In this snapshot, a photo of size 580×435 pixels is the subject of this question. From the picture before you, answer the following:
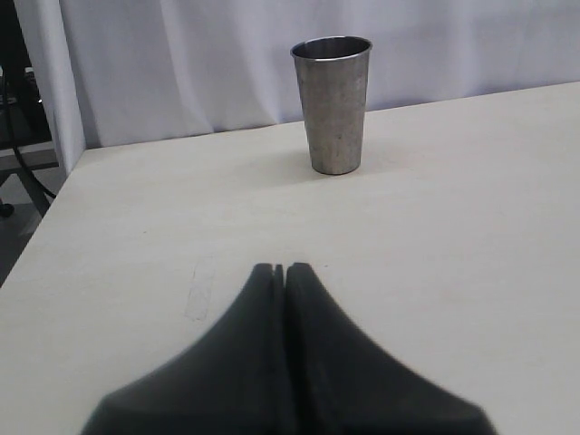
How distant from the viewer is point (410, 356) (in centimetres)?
31.6

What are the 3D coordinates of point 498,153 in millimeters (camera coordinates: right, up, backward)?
(254, 53, -542)

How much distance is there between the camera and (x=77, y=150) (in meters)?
0.65

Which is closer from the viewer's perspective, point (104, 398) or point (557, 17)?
point (104, 398)

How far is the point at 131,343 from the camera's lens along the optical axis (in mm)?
353

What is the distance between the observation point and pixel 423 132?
0.61m

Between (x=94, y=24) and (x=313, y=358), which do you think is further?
(x=94, y=24)

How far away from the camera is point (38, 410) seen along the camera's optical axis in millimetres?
312

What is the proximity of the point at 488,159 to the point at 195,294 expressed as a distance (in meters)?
0.37

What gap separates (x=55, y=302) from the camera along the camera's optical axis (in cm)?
40.4

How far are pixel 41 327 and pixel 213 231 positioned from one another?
6.82 inches

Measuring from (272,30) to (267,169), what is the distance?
199mm

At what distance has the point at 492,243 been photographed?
406mm

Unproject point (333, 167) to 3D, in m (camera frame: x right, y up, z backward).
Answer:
(0.055, 0.036, -0.535)

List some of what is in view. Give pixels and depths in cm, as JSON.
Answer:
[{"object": "steel cup", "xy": [334, 109], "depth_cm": 48.6}]

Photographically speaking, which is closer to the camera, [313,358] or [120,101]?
[313,358]

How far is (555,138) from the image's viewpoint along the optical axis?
1.828 ft

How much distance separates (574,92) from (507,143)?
0.20 metres
